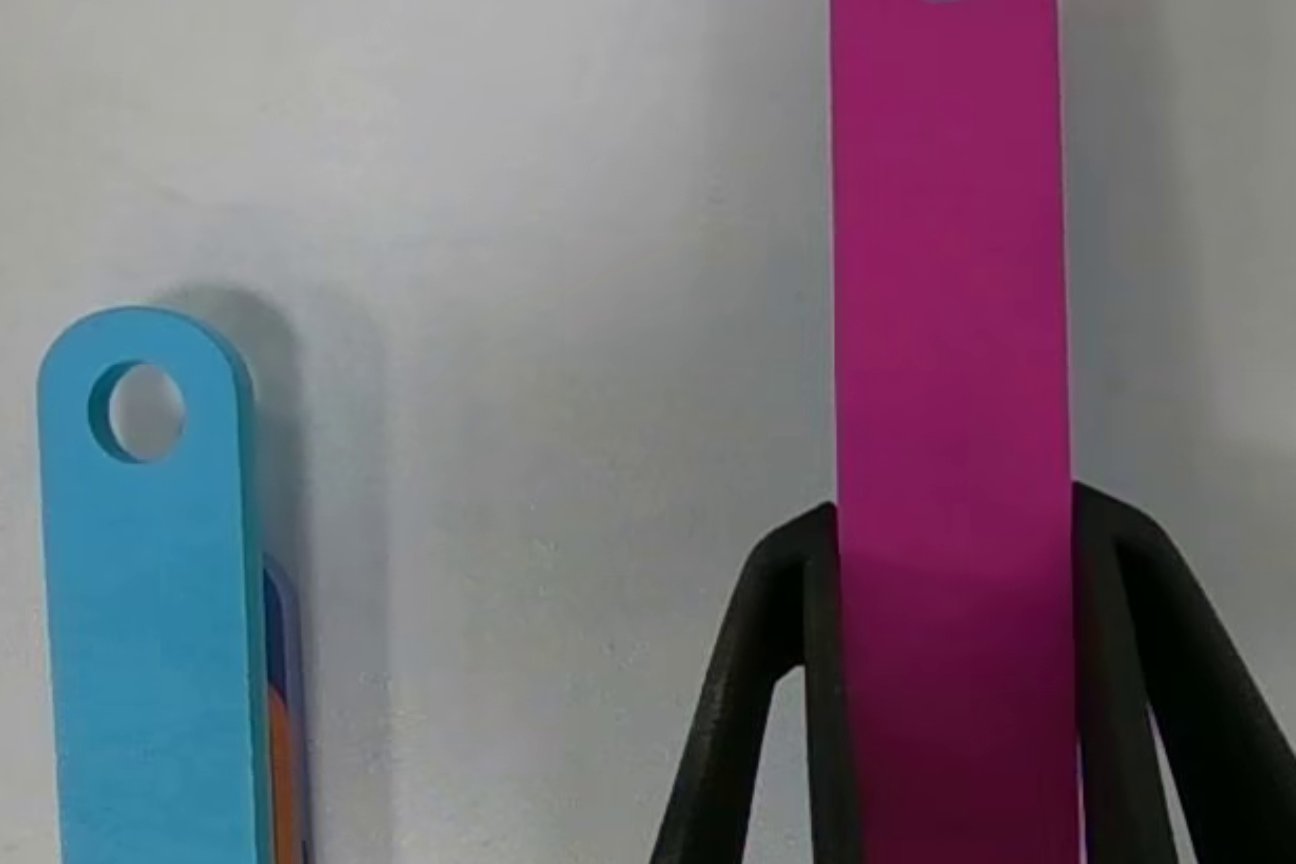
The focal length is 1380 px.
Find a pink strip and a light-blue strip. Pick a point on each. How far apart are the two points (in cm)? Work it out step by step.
Pink strip: at (949, 359), depth: about 11.8 cm
Light-blue strip: at (156, 820), depth: about 13.1 cm
Offset in the image plane: about 8.5 cm
Depth offset = 13.1 - 11.8 = 1.3 cm
Distance = sqrt(offset in the image plane^2 + depth offset^2) = sqrt(8.5^2 + 1.3^2) = 8.6 cm
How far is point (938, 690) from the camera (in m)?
0.119
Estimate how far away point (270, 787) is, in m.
0.134
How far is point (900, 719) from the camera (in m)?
0.119
